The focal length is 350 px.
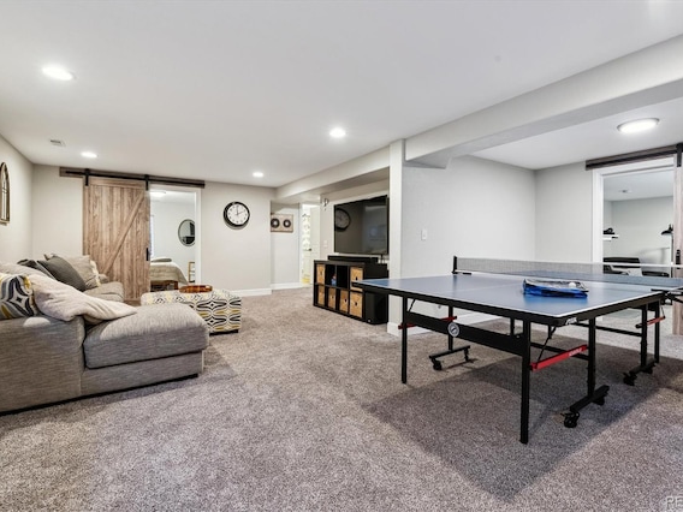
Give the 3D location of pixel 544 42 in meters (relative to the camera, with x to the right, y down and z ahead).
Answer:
(1.21, -1.27, 2.03)

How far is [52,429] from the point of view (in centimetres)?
199

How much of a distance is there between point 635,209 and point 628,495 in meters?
9.33

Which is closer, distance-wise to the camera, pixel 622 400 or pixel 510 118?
pixel 622 400

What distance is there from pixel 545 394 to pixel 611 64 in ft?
7.37

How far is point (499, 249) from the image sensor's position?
507 centimetres

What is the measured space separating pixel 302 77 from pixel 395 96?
0.78 m

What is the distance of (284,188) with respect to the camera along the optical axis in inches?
279

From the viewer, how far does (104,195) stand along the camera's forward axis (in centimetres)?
590

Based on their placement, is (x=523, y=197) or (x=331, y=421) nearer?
(x=331, y=421)

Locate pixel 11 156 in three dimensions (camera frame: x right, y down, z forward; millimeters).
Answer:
(-3968, -1197, 4432)

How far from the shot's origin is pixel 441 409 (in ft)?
7.05

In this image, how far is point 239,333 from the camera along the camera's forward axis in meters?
4.08

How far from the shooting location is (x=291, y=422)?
6.64ft

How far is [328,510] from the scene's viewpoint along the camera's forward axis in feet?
4.40

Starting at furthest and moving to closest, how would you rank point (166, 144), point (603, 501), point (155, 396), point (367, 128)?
point (166, 144) → point (367, 128) → point (155, 396) → point (603, 501)

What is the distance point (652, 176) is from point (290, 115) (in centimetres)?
618

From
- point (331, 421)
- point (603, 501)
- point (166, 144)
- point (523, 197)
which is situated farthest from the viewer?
point (523, 197)

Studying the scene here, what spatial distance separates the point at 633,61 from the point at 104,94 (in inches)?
150

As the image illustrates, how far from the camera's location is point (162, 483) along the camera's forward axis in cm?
153

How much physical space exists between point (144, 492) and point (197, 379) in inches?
49.2

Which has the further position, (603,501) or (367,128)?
(367,128)

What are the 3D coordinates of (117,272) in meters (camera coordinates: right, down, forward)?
(-3.70, 0.27, 6.00)
